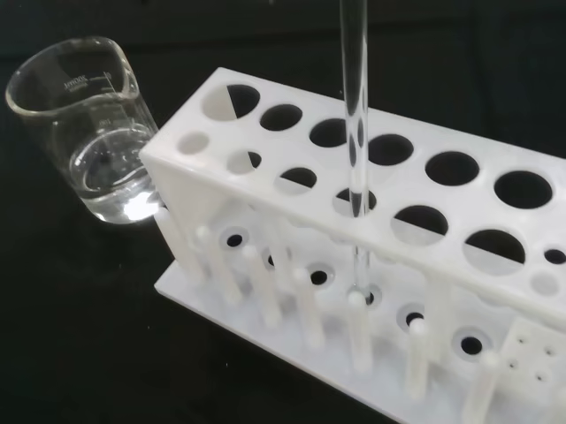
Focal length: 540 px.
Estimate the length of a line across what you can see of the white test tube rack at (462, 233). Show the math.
Real size ≈ 13.2 cm
Edge pixels: (327, 382), (398, 117)
Apparent size = √((398 − 327)² + (382 − 117)²) = 274 px
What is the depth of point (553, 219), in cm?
20.2
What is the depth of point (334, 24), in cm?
45.3
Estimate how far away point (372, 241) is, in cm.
20.9
